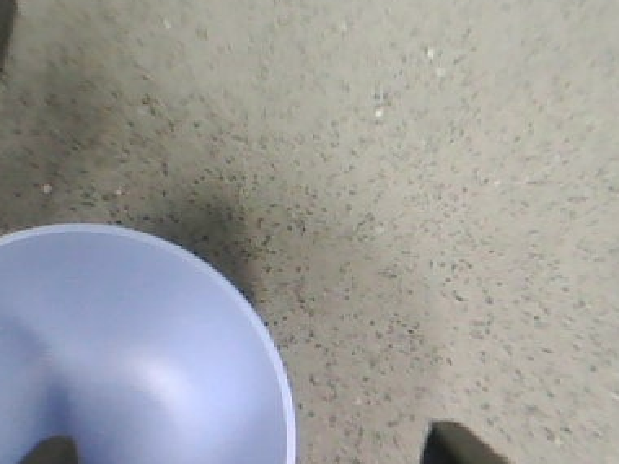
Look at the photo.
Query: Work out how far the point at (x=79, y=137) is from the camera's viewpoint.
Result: 0.369 meters.
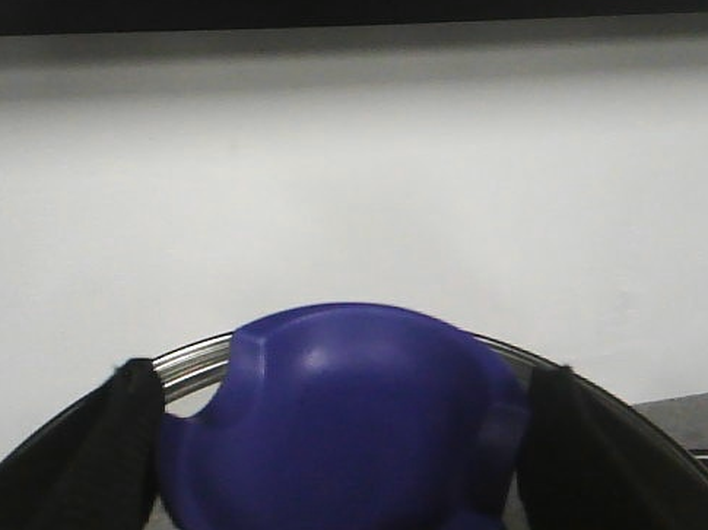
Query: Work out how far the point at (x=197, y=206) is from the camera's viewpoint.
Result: 0.398 meters.
